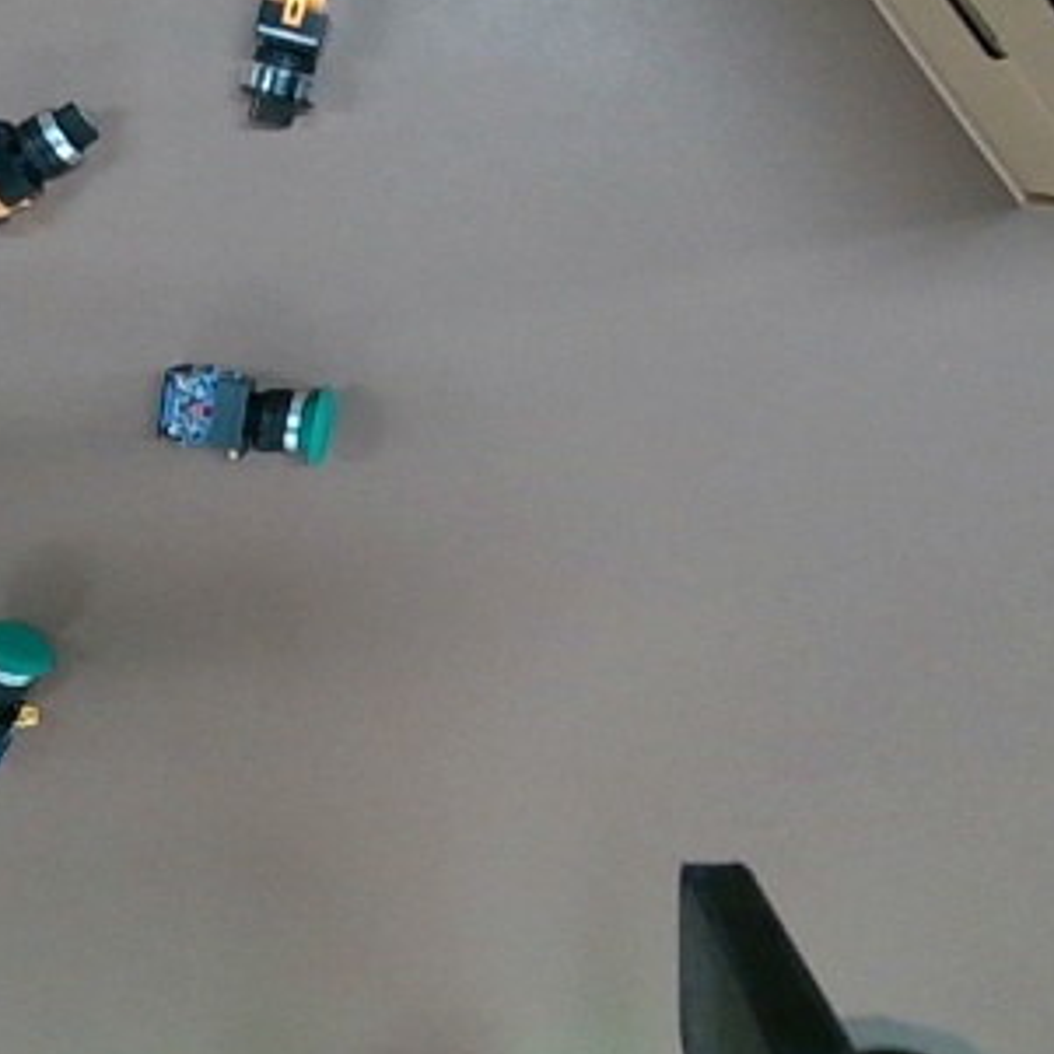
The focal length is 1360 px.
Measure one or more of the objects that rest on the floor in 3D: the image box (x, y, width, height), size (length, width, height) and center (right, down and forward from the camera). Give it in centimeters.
1. small blue robot: [158, 364, 182, 102], [8.1, 3.7, 2.8], [-13.0, -5.4, 62.7] cm

